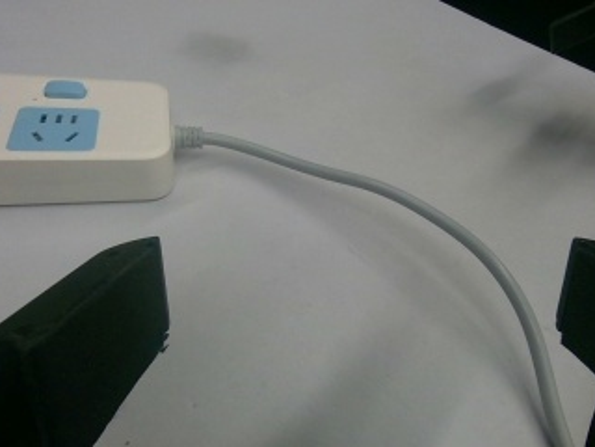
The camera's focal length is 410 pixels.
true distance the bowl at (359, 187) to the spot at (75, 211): Bowl not found.
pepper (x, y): Pepper not visible.
